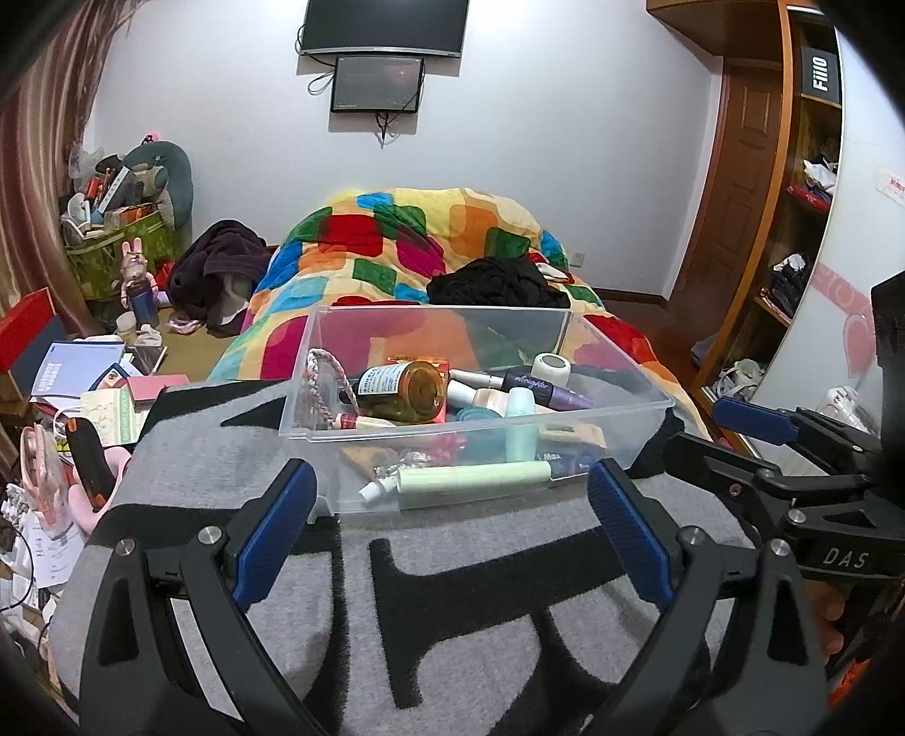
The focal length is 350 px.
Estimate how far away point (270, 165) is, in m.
1.315
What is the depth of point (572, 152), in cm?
156.0
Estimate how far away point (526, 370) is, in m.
0.363
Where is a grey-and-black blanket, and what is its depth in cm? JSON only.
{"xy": [464, 595], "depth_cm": 15.9}
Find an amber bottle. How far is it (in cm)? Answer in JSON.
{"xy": [405, 391], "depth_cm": 21.8}
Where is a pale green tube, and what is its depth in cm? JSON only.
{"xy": [470, 477], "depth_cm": 20.0}
